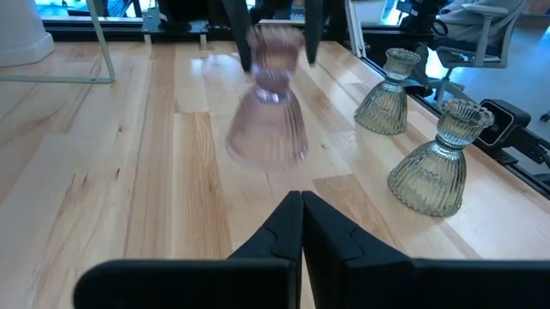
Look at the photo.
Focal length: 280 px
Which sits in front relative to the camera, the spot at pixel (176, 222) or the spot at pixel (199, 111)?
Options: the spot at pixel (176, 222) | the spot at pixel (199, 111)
the spot at pixel (176, 222)
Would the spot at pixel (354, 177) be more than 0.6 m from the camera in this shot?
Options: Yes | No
No
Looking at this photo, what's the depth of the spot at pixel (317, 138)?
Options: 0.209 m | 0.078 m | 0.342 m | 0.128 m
0.342 m
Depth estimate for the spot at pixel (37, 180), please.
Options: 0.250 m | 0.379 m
0.250 m
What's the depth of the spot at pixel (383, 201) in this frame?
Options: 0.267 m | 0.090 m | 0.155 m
0.267 m
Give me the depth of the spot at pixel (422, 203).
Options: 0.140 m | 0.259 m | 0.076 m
0.259 m
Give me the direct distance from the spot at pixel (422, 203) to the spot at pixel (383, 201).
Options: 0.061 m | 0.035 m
0.035 m
